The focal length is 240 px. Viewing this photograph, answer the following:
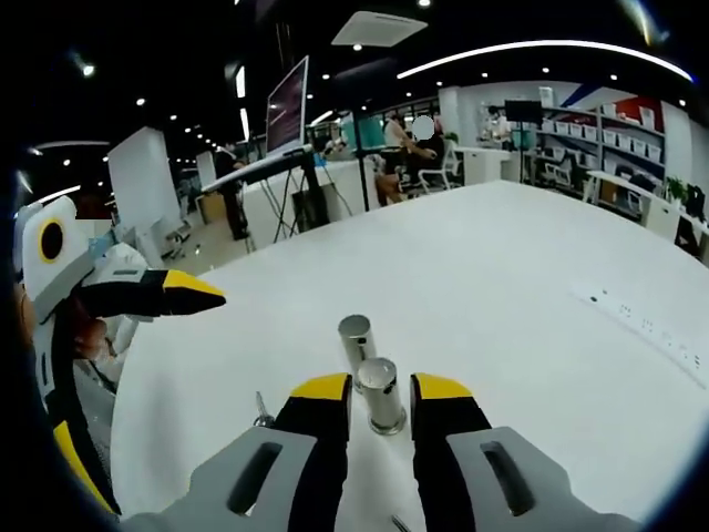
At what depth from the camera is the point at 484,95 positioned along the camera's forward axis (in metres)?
3.868

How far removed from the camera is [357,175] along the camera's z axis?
5.955ft

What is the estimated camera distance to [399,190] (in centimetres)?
201.1

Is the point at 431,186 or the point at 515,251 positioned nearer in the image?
the point at 515,251

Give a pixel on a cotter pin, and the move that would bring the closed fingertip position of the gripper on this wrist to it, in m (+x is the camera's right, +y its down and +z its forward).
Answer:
(263,411), offset (-0.058, 0.009, -0.032)

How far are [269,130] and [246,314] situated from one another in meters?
0.664

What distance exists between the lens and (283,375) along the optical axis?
0.180m

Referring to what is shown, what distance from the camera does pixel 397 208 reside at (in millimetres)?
540

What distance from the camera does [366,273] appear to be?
31.0 cm

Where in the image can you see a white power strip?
(653, 325)

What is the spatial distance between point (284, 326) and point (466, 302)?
197mm

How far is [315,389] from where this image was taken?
0.282ft

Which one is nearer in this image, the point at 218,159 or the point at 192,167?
the point at 218,159

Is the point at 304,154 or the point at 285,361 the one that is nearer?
the point at 285,361

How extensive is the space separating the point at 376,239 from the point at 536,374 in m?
0.316

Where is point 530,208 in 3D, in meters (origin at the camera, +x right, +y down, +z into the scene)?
(0.397, -0.152, 0.469)

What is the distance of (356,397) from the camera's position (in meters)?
0.157

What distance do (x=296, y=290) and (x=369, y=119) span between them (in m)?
1.594

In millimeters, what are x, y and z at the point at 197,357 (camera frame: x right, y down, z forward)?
(-195, 98, 198)
